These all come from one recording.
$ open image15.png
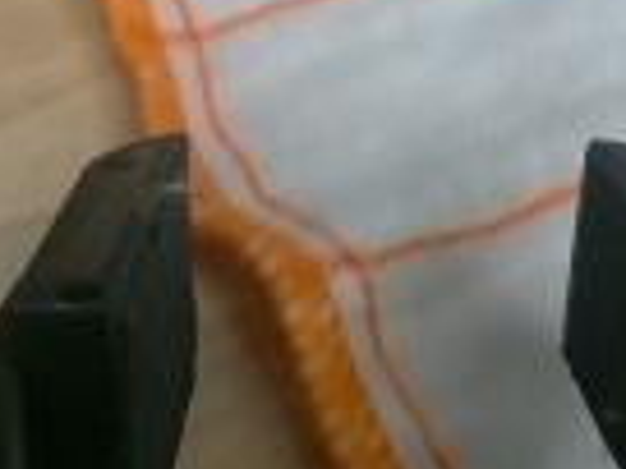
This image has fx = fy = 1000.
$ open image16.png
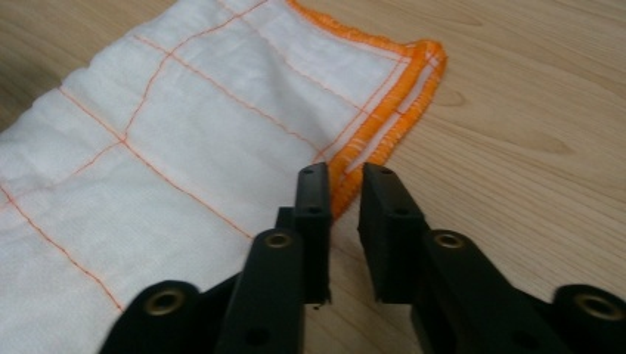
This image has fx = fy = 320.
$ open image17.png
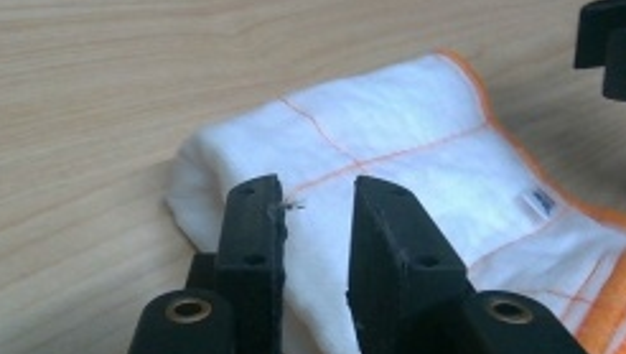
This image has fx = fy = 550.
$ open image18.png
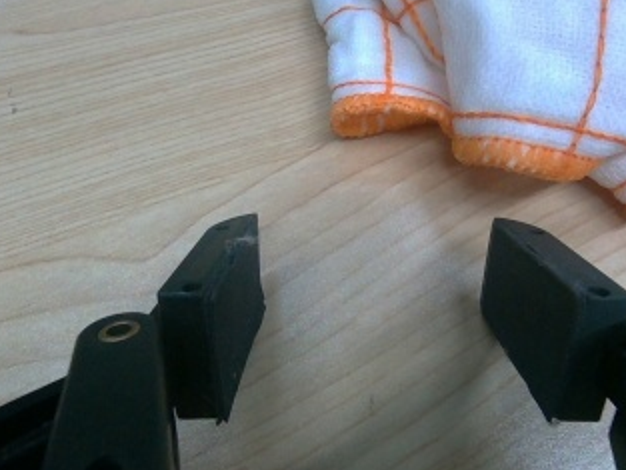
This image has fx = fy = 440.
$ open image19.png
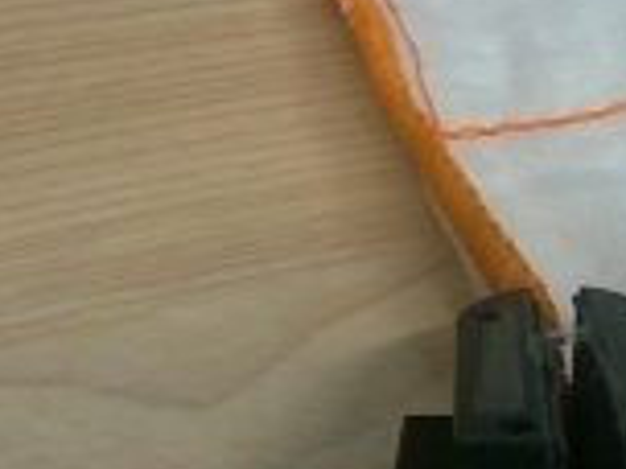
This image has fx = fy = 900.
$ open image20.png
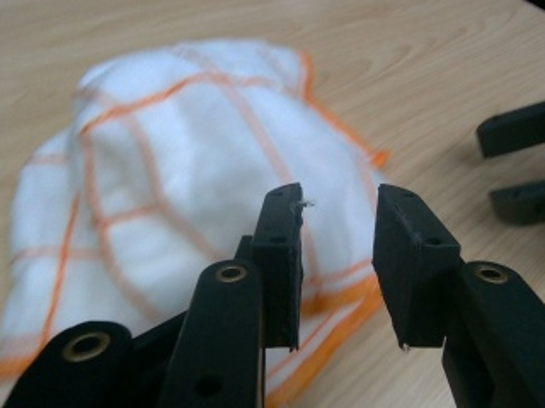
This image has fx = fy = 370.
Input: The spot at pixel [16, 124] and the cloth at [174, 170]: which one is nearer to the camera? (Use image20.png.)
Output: cloth at [174, 170]
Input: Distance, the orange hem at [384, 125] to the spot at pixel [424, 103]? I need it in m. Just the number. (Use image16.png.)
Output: 0.026
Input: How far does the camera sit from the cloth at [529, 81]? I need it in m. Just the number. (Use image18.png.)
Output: 0.095
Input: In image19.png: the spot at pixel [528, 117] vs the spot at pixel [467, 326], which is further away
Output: spot at pixel [528, 117]
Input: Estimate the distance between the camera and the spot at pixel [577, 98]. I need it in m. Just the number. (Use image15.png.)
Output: 0.142
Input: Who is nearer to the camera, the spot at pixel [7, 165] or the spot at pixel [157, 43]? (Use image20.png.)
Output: spot at pixel [7, 165]
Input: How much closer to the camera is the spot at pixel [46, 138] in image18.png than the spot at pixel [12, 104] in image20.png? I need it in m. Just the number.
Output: 0.083
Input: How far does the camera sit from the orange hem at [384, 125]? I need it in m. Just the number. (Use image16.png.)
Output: 0.149
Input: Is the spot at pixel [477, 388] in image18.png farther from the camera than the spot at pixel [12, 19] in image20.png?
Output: No
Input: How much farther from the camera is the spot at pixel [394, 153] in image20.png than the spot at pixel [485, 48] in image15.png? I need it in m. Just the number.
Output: 0.080
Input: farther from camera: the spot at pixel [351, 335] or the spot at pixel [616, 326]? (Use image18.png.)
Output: spot at pixel [351, 335]
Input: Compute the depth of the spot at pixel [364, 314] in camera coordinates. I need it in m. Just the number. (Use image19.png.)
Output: 0.119
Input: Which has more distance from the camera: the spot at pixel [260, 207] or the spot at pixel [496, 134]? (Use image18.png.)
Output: spot at pixel [260, 207]
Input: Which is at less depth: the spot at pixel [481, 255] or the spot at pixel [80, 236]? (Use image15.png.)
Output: spot at pixel [80, 236]
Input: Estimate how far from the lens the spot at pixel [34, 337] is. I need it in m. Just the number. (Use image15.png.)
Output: 0.072
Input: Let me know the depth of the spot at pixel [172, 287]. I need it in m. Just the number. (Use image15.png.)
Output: 0.091
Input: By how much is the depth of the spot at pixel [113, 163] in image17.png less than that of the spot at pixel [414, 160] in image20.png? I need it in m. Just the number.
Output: 0.050
